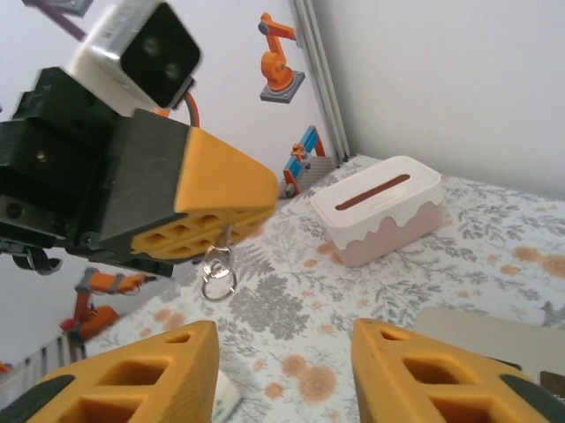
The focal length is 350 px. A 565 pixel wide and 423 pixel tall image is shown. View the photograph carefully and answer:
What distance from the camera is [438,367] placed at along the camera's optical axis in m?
0.073

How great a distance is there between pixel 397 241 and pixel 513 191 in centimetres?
21.9

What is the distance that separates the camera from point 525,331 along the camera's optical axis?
0.998 ft

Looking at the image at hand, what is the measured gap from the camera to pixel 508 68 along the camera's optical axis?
52.4cm

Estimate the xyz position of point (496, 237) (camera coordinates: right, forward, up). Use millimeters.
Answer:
(314, 508, -39)

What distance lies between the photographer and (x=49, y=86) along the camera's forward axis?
0.436 feet

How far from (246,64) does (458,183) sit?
1.570 feet

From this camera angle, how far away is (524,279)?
439 mm

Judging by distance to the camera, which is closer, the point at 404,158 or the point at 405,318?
the point at 405,318

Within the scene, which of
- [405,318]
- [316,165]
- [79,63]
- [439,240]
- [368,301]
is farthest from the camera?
[316,165]

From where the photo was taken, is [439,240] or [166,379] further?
[439,240]

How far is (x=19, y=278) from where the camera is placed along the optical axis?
1.960ft

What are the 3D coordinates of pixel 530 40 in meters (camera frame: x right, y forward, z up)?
(0.345, 0.482, 0.238)

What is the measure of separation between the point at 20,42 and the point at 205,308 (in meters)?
0.496

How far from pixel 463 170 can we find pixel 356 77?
0.316 meters

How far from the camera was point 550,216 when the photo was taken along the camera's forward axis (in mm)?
506

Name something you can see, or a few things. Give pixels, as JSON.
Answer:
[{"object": "key", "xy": [217, 272]}]

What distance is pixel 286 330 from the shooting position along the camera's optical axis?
0.501m
